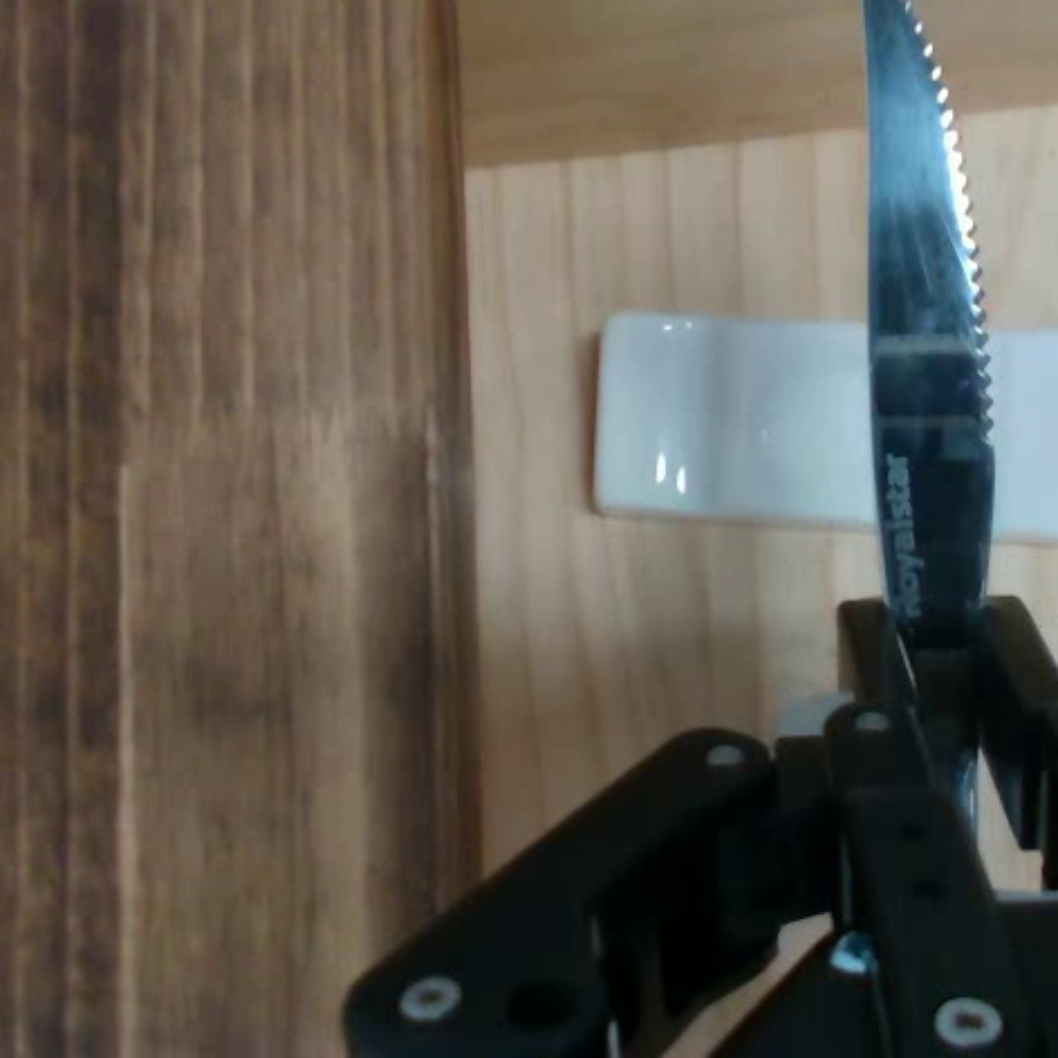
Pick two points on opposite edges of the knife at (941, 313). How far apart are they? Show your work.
Physical span ≈ 1.4 cm
Edge pixels: (871, 317), (981, 312)
Span in the image = √((981 − 871)² + (317 − 312)²) = 110 px
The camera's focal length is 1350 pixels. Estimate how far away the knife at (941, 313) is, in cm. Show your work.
Distance from the camera = focal length × physical span ÷ span in the image = 1350 × 1.4 ÷ 110 = 17.2 cm
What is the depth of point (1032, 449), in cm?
27.4
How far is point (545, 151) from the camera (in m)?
0.308
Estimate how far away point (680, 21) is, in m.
0.254
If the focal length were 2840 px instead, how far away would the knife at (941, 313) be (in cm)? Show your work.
Distance from the camera = focal length × physical span ÷ span in the image = 2840 × 1.4 ÷ 110 = 36.1 cm
